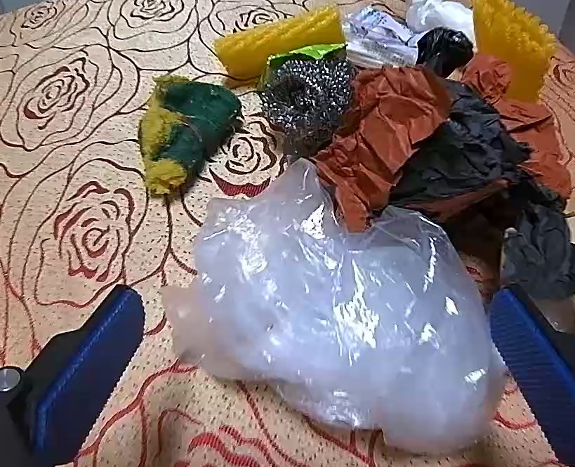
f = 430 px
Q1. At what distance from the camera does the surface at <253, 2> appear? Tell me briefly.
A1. From the viewpoint of this photo, the surface at <253, 2> is 34.5 centimetres away.

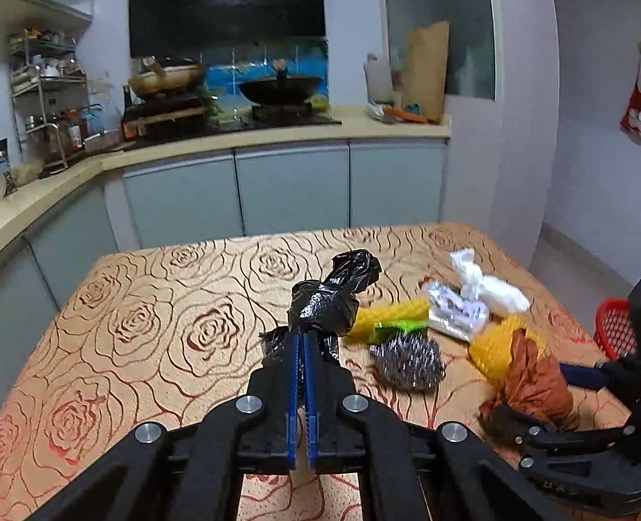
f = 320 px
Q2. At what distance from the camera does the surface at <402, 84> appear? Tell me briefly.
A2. From the viewpoint of this photo, the surface at <402, 84> is 118.8 centimetres away.

